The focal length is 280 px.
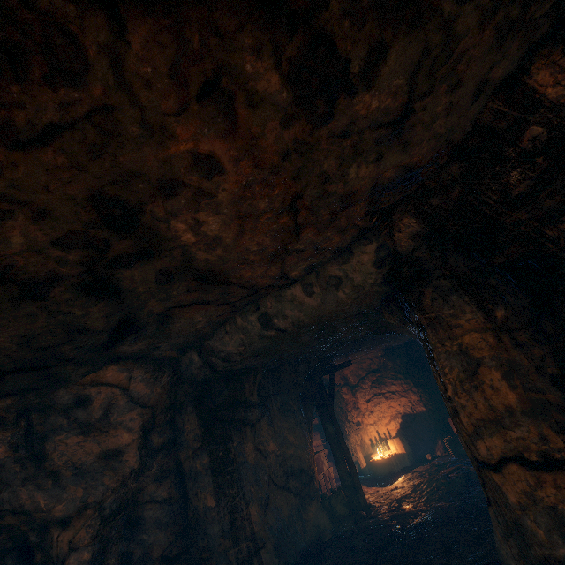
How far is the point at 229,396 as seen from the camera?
24.3 feet

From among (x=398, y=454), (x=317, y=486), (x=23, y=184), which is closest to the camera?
(x=23, y=184)

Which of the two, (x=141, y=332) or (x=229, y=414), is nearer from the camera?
(x=141, y=332)

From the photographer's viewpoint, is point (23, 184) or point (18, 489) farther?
point (18, 489)

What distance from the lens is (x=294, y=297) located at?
18.5 feet

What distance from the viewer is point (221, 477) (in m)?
6.30

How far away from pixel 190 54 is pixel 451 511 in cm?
929

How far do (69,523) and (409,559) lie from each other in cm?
631

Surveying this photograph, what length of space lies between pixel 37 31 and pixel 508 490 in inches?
231

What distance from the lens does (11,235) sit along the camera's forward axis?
8.29 feet

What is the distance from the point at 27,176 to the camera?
2137mm

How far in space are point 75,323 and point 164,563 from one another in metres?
5.67

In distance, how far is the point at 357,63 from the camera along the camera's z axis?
2.31m

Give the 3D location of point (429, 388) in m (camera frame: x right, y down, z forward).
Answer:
(6.39, 4.62, 12.27)

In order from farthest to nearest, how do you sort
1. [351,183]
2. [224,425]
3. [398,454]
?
1. [398,454]
2. [224,425]
3. [351,183]

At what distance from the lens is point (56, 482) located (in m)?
5.19

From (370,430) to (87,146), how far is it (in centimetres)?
1502

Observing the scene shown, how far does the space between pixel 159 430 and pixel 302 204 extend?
6.40 m

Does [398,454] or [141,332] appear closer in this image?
[141,332]

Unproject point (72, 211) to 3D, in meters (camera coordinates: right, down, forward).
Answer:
(-1.96, -0.66, 2.64)

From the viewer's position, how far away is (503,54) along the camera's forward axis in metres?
2.60

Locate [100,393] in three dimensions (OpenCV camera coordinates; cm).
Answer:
(-370, 225, 573)

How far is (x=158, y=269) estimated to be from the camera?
4.00 meters
